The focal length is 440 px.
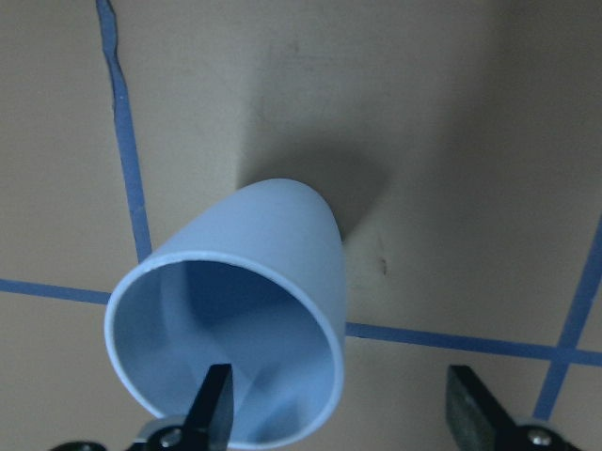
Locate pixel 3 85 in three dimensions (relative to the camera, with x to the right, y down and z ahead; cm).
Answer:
(-15.8, -7.5, 22.9)

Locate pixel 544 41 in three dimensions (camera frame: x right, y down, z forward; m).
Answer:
(0.100, -0.077, 0.180)

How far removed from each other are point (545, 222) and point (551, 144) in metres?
0.039

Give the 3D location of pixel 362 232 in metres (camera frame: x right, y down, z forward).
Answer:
(0.031, 0.003, 0.231)

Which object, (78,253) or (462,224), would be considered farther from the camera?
(78,253)

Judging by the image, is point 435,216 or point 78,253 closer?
point 435,216

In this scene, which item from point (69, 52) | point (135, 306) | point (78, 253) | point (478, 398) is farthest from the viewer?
point (78, 253)

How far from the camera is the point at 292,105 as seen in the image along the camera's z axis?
0.208 m

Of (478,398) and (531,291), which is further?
(531,291)

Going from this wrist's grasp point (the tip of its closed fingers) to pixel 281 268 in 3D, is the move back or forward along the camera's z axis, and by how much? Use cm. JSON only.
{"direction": "back", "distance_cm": 3.1}

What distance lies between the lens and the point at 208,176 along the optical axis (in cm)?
23.2

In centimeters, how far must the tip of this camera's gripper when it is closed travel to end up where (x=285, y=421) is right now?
2.3

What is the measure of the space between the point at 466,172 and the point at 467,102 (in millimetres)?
33

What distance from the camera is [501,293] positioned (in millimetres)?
233

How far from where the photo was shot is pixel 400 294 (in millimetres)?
244

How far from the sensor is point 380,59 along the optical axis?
0.634 ft

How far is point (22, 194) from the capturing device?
0.257 m

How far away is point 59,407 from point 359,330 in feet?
0.820

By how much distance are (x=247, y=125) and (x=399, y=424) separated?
0.213m

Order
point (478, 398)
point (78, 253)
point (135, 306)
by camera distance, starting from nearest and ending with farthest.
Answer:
point (478, 398)
point (135, 306)
point (78, 253)

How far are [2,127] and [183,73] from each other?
0.374 ft

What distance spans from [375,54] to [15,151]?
0.670ft

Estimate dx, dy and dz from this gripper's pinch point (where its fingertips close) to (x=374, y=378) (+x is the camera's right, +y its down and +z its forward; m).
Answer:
(0.032, 0.037, 0.113)

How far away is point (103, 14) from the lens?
20.5cm

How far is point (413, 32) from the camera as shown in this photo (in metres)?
0.187

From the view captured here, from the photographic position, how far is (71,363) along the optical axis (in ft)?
1.030

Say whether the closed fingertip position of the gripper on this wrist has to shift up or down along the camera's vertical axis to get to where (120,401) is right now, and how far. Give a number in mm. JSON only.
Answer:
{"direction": "down", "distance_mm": 72}
